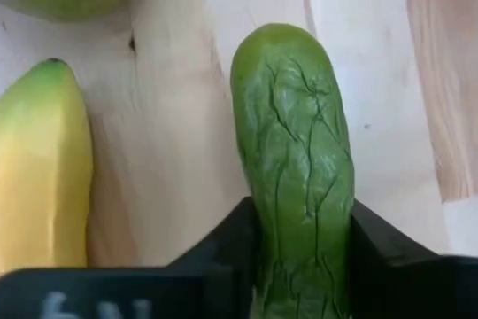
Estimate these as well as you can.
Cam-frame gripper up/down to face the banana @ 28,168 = Up
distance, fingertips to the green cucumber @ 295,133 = 38 mm
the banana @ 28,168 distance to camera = 94 mm
